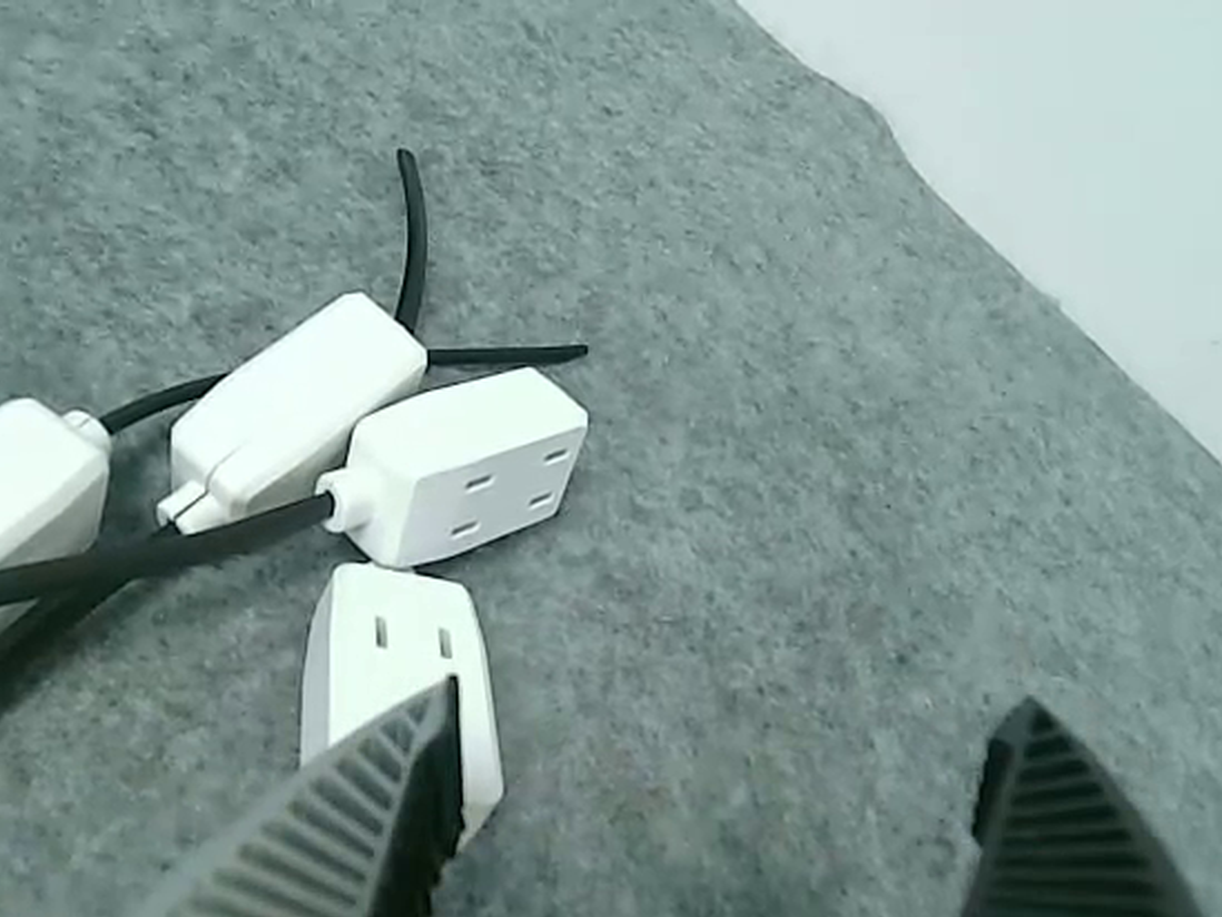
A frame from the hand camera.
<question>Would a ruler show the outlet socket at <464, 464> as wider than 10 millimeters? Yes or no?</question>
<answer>yes</answer>
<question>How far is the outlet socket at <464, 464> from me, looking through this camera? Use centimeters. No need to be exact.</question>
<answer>18 centimeters</answer>
